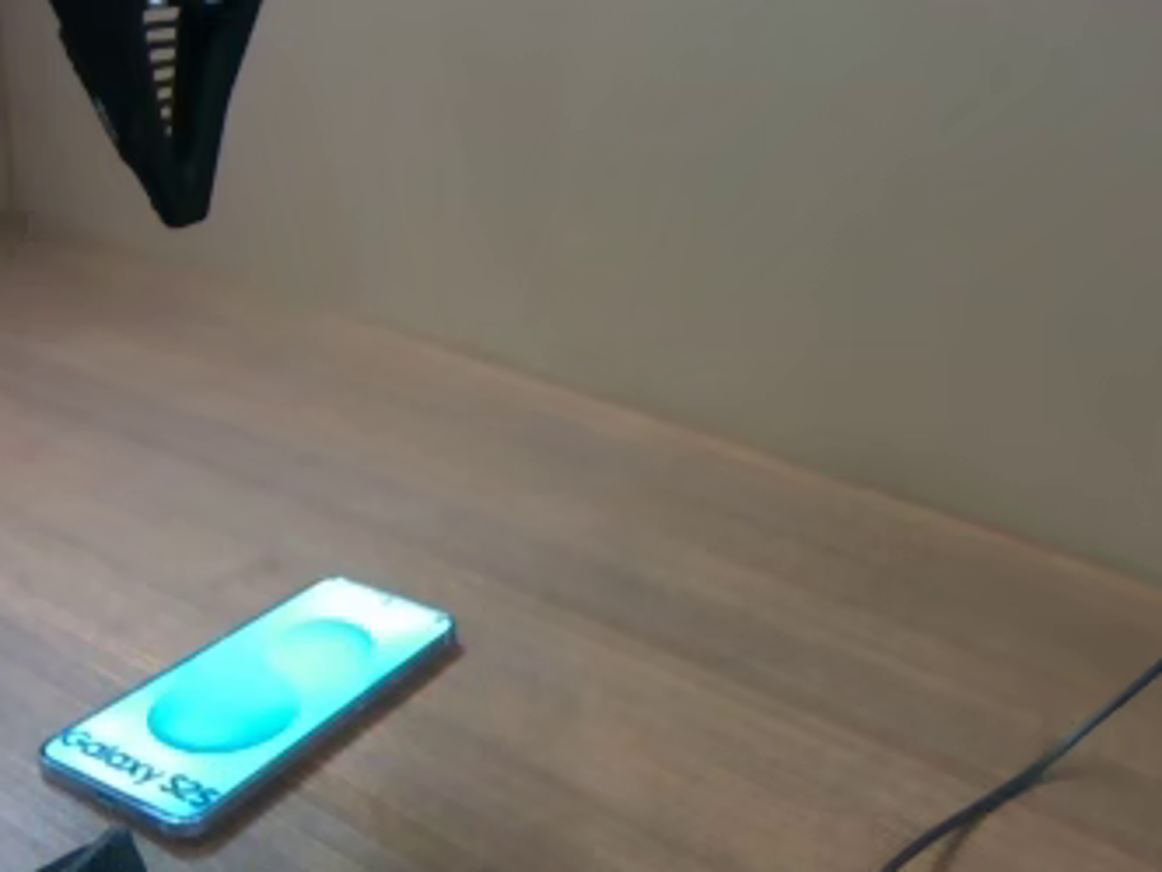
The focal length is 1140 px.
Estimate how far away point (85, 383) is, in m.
0.653
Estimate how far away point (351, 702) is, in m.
0.403
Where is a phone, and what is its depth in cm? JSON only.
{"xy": [190, 740], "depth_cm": 37.3}
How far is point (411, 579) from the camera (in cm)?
50.2
